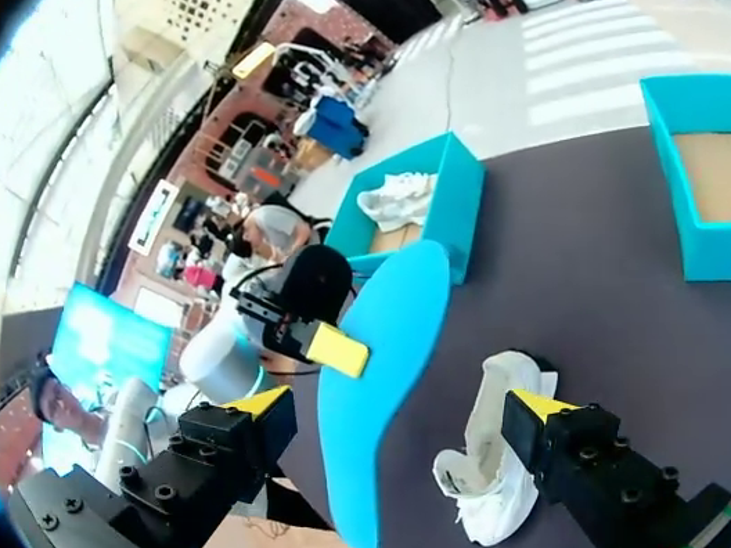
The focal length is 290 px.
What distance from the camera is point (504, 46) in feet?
7.30

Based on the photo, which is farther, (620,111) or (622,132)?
(620,111)

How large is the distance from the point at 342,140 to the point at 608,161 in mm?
3466

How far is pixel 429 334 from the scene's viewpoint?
0.16 meters

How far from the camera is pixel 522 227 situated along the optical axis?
48.4cm

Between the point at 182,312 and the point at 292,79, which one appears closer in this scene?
the point at 292,79

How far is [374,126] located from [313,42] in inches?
126.68

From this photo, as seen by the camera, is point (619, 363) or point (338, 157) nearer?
point (619, 363)

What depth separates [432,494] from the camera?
15.36 inches

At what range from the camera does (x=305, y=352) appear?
0.631 ft

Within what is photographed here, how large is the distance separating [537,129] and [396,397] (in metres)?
2.02

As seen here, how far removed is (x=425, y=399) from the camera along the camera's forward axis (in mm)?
501

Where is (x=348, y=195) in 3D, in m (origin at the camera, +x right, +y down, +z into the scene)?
(-0.052, -0.224, 0.817)

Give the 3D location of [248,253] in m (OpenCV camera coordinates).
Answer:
(-0.798, -0.140, 1.873)

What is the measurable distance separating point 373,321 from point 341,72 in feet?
17.87

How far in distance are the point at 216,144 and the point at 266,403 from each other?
7209 millimetres

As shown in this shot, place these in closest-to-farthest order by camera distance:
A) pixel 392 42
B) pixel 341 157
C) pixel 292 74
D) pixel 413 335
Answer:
pixel 413 335 → pixel 341 157 → pixel 292 74 → pixel 392 42

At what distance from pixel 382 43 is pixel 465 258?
6.63m

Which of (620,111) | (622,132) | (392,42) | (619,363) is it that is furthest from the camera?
(392,42)

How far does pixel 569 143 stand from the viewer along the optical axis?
454 mm

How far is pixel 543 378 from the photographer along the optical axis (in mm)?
329

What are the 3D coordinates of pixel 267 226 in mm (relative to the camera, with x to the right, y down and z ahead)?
(-636, -310, 1805)

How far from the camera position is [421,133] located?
2.59m
